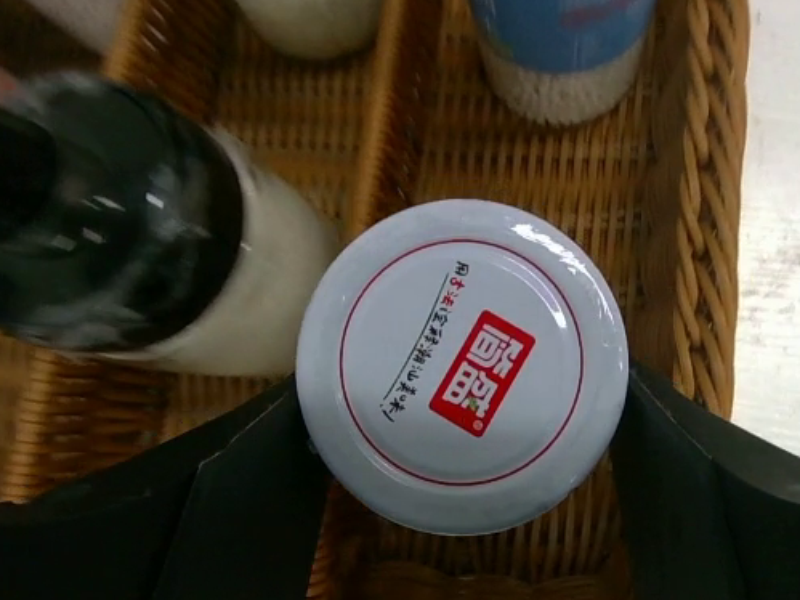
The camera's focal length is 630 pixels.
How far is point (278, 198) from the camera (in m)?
0.163
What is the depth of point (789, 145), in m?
0.237
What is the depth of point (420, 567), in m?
0.204
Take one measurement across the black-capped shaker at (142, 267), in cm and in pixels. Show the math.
Actual size ≈ 5.6 cm
Edge pixels: (128, 361), (168, 105)
Apparent size = √((168 − 128)² + (361 − 105)²) = 259 px
